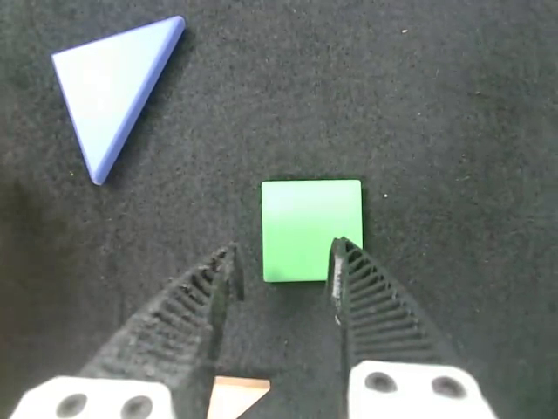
> Point (338, 205) is how far from the camera? Use mm. Leave out the unit.
140
> Along the viewing direction, how far away is the black cloth at (453, 104)? Use mm. Leave out the unit.
149
> the depth at point (71, 240)? Use mm. Leave out the unit.
147
